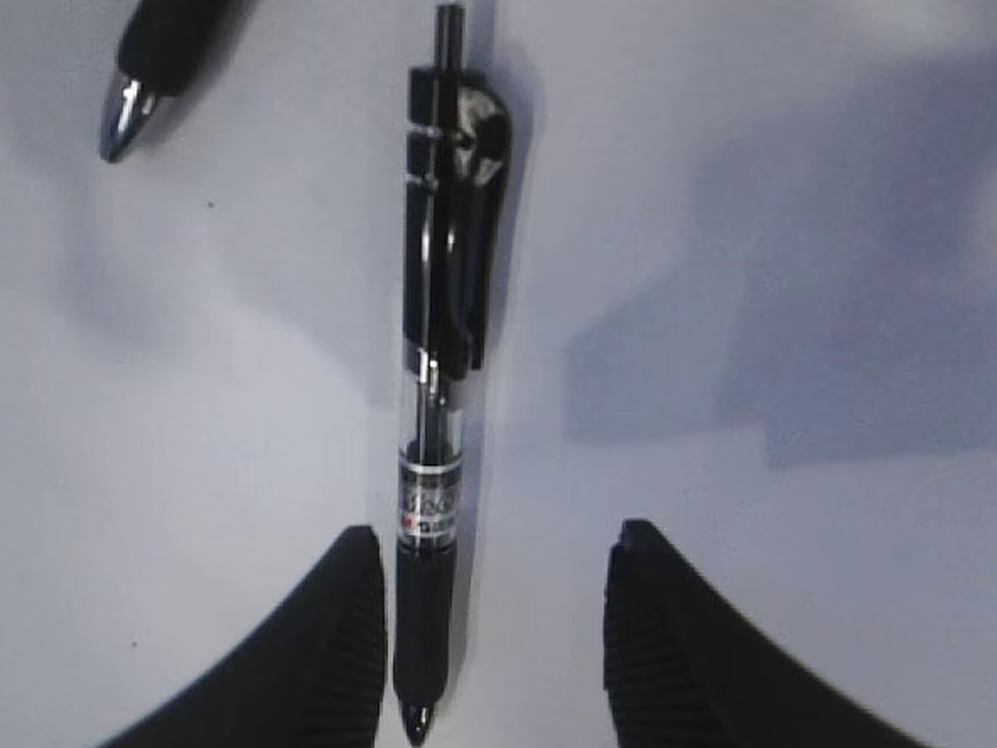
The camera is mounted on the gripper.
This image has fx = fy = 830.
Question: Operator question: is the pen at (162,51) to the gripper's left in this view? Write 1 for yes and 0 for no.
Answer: 1

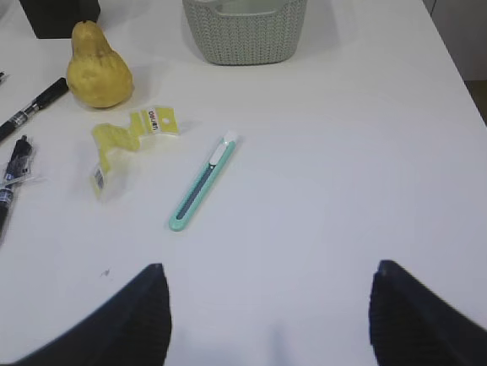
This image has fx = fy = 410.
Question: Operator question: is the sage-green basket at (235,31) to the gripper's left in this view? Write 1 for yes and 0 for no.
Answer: 1

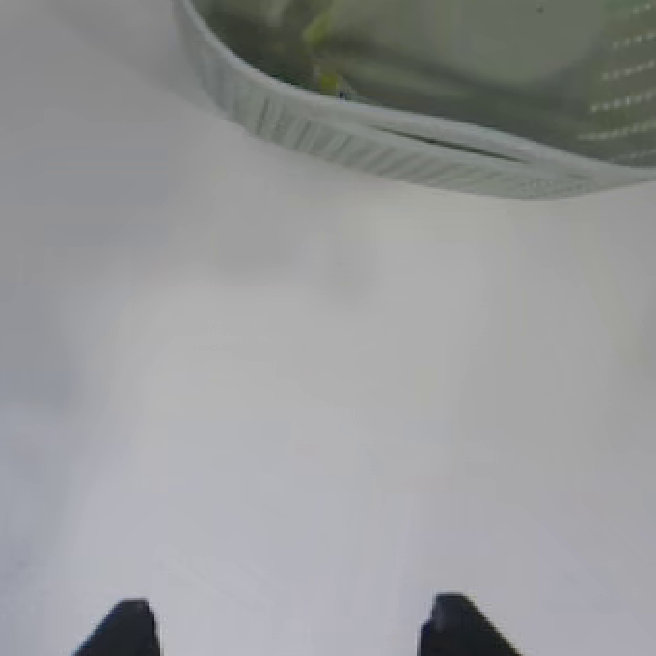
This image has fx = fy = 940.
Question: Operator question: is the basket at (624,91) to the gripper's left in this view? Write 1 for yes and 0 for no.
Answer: 0

